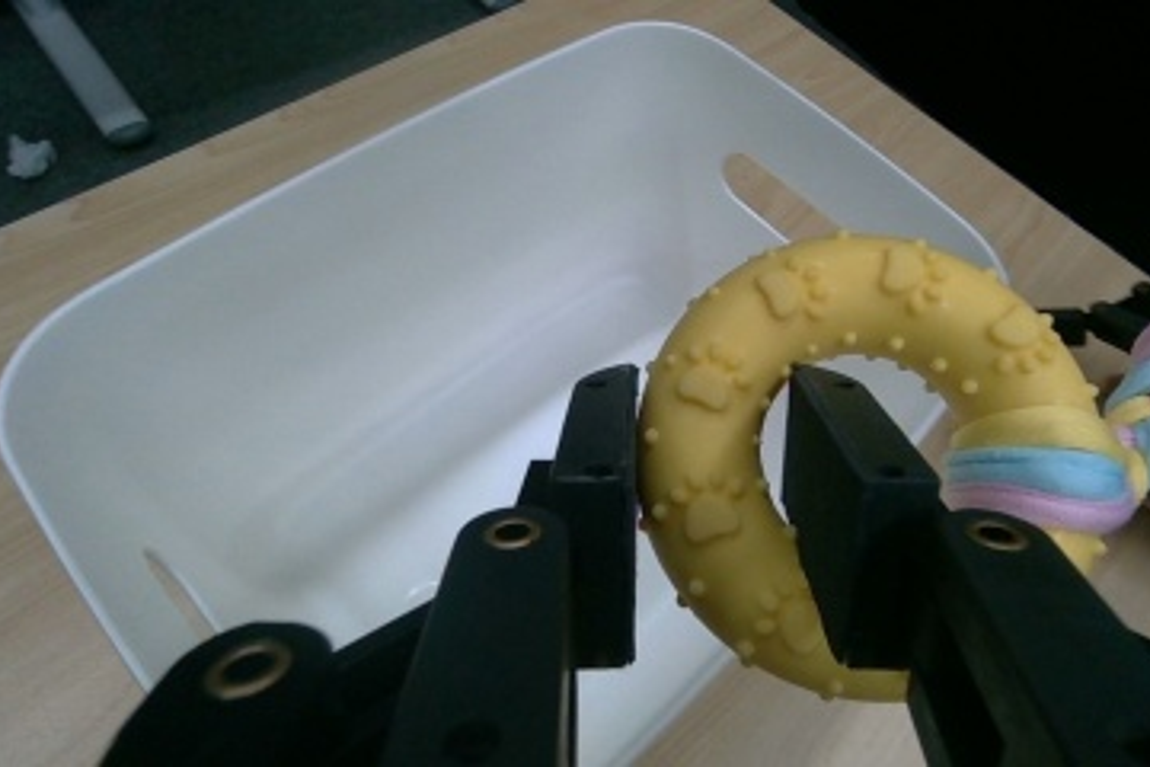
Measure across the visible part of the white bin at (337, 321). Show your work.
Real size ≈ 26.7 cm
Opposite edges: (61, 555), (831, 119)
Apparent size = √((831 − 61)² + (555 − 119)²) = 885 px
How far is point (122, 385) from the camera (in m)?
0.205
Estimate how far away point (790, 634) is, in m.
0.087
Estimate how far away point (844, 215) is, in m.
0.278
